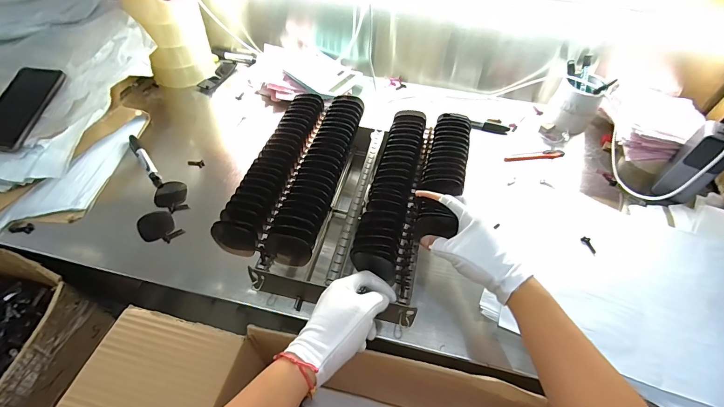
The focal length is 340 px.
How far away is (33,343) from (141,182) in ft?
1.124

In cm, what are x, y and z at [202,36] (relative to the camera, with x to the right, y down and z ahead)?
(-35.5, -37.1, 76.1)

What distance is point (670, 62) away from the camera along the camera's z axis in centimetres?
74.2

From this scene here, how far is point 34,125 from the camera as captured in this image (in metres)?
0.542

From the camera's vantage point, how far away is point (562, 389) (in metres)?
0.297

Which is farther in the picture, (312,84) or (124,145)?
(312,84)

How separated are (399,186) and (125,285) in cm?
49.2

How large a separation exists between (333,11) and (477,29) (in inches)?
16.36

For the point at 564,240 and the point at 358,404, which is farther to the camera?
the point at 564,240

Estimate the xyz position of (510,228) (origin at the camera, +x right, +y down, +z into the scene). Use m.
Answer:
(0.232, 0.040, 0.536)

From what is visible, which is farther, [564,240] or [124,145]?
[124,145]

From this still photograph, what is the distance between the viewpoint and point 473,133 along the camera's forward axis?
27.43 inches

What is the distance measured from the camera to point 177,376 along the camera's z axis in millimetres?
373

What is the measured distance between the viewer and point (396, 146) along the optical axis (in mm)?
512

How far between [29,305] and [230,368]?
1.200 feet

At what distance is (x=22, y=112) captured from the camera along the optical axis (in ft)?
1.945

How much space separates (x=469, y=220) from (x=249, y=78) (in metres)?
0.641

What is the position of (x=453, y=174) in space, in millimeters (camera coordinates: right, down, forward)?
(121, -38, 454)

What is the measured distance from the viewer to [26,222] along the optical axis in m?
0.510

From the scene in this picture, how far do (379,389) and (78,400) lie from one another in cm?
34.5

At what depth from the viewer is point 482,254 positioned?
1.198 ft

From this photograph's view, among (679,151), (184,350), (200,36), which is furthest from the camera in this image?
(200,36)

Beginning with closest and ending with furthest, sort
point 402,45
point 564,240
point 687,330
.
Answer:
1. point 687,330
2. point 564,240
3. point 402,45
